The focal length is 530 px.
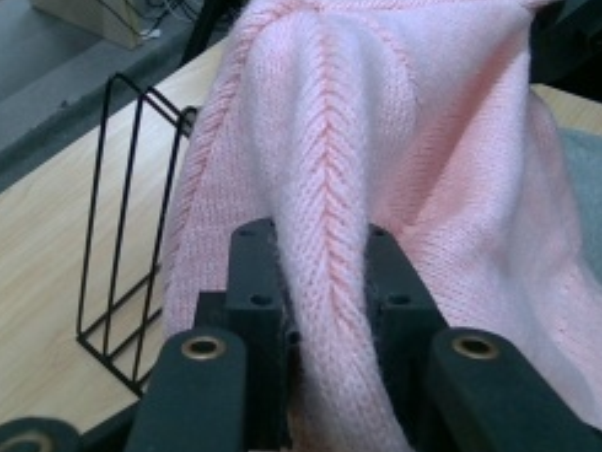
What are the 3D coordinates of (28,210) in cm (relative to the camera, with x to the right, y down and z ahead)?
(-24.7, -1.5, 45.9)

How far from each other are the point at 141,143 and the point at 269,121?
1.421ft

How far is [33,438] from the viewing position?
0.056 m

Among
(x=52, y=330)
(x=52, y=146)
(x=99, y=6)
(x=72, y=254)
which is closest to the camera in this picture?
(x=52, y=330)

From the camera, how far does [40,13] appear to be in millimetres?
1834

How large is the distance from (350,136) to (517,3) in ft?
0.296

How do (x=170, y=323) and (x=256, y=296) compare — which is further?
(x=170, y=323)

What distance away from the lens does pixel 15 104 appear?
4.898 ft

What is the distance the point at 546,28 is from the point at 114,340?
328 mm

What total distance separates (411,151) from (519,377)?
0.229ft

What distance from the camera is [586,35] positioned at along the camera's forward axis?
6.69 inches

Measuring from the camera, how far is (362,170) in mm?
97

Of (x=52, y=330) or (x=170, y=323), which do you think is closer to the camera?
(x=170, y=323)

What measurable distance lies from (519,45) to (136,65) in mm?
1639

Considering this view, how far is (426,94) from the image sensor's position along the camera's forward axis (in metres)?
0.127

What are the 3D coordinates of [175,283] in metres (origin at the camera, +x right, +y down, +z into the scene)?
(-0.033, 0.015, 0.138)

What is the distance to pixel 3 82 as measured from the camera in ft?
5.134

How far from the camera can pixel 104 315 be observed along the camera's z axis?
0.386m

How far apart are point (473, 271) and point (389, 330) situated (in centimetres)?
4.8

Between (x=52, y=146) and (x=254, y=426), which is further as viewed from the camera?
(x=52, y=146)

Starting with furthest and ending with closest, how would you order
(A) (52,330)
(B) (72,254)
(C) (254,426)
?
(B) (72,254) → (A) (52,330) → (C) (254,426)

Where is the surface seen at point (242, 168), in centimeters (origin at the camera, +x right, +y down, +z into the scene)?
(-1.5, -1.4, 13.1)

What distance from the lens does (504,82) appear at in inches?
5.97
